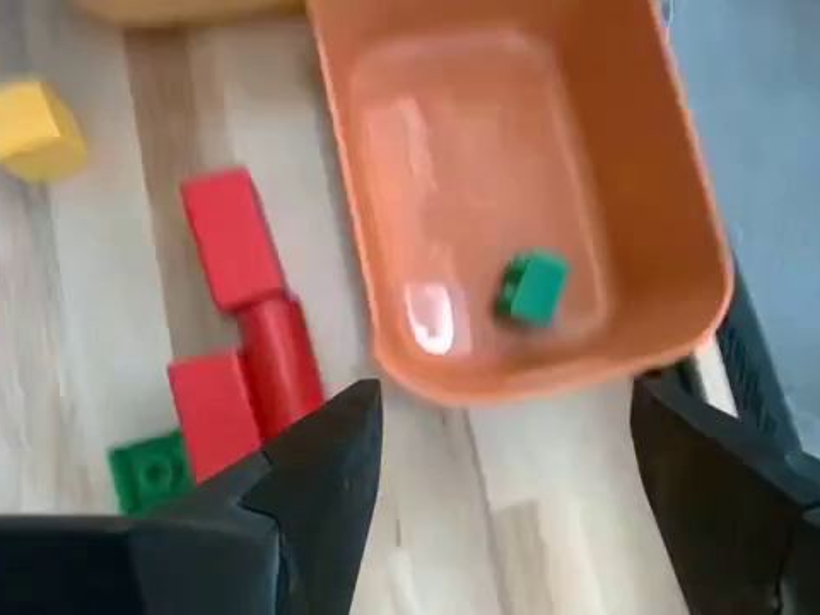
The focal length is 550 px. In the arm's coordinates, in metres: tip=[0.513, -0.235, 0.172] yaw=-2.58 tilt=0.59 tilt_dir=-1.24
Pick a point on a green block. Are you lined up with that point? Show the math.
Green block: at (532, 286)
Spot straight below the gripper: (424, 419)
Error right in the picture ≈ 0.046 m
Error up in the picture ≈ 0.060 m
Picture right, in the arm's axes = (cos(yaw), sin(yaw)) = (cos(-2.58), sin(-2.58)) = (-0.846, -0.533)
Picture up, in the arm's axes = (-sin(yaw), cos(yaw)) = (0.533, -0.846)
Move = error right · picture right + error up · picture up = 0.046 · (-0.846, -0.533) + 0.060 · (0.533, -0.846) = (-0.007, -0.075) m
Target = tip + move = (0.513, -0.235) + (-0.007, -0.075) = (0.506, -0.310) m
Distance to move = √((-0.007)² + (-0.075)²) = 0.075 m
Lined up (within 0.02 m)? 0.075 ≥ 0.02, so no
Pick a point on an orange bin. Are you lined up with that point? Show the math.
Orange bin: at (673, 222)
Spot straight below the gripper: (424, 419)
Error right in the picture ≈ 0.103 m
Error up in the picture ≈ 0.083 m
Picture right, in the arm's axes = (cos(yaw), sin(yaw)) = (cos(-2.58), sin(-2.58)) = (-0.846, -0.533)
Picture up, in the arm's axes = (-sin(yaw), cos(yaw)) = (0.533, -0.846)
Move = error right · picture right + error up · picture up = 0.103 · (-0.846, -0.533) + 0.083 · (0.533, -0.846) = (-0.043, -0.125) m
Target = tip + move = (0.513, -0.235) + (-0.043, -0.125) = (0.470, -0.360) m
Distance to move = √((-0.043)² + (-0.125)²) = 0.132 m
Lined up (within 0.02 m)? 0.132 ≥ 0.02, so no
